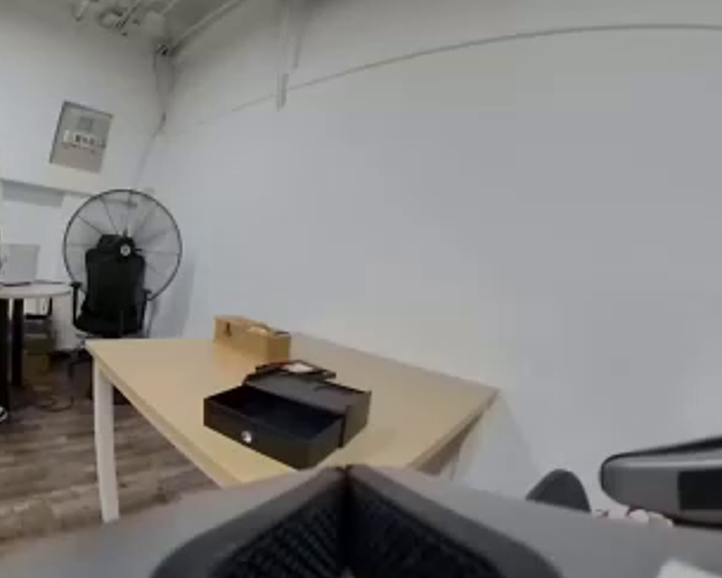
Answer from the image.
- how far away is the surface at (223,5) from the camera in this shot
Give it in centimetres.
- 221.6 cm
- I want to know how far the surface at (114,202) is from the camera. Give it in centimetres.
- 204.5 cm
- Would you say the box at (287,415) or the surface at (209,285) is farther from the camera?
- the surface at (209,285)
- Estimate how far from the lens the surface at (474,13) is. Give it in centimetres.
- 132.5 cm
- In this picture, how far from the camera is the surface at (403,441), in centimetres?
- 69.3 cm
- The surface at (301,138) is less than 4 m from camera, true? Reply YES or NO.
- YES
